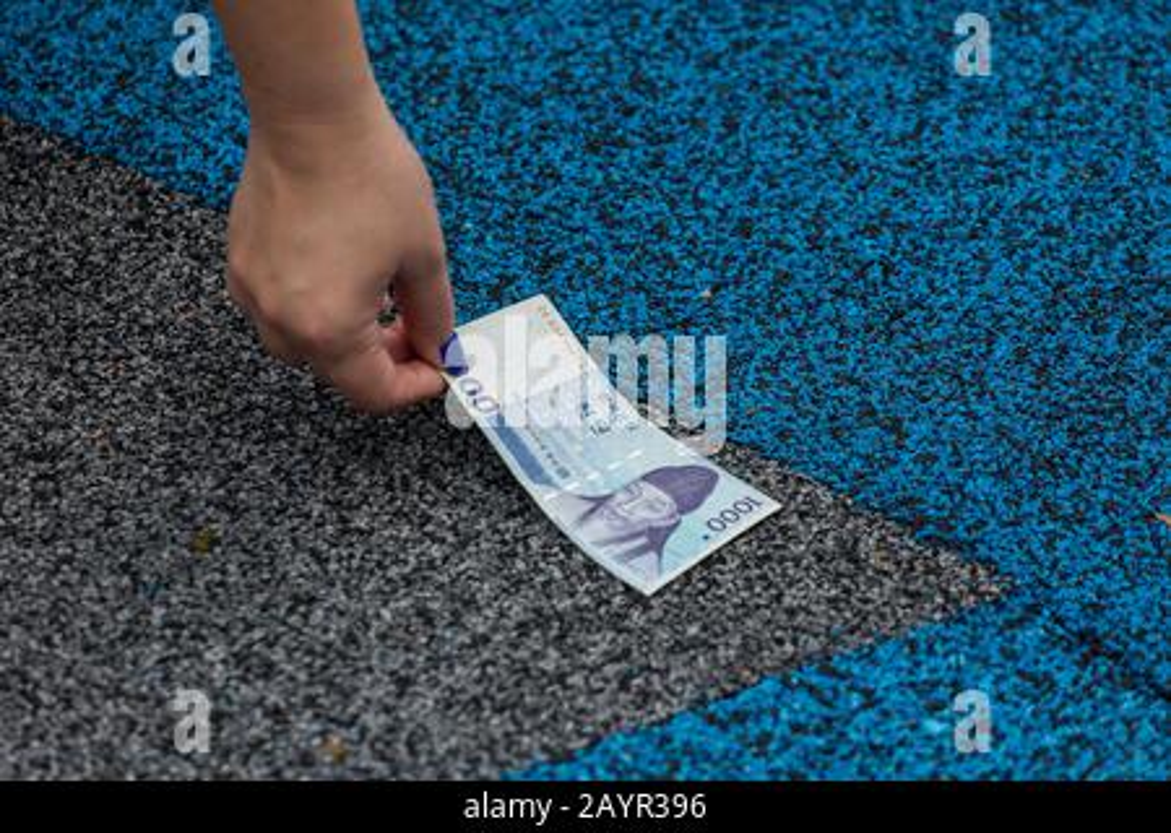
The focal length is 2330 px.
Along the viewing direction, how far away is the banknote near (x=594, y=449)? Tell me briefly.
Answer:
Looks like 31.7 inches.
